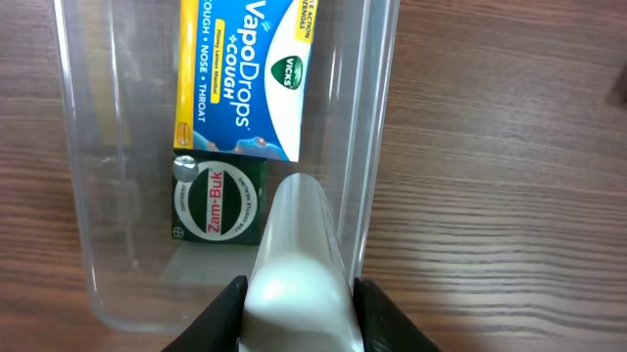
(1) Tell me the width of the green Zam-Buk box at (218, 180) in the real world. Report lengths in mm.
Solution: 58 millimeters
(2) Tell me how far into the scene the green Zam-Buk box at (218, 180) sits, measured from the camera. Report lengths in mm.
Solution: 205 millimeters
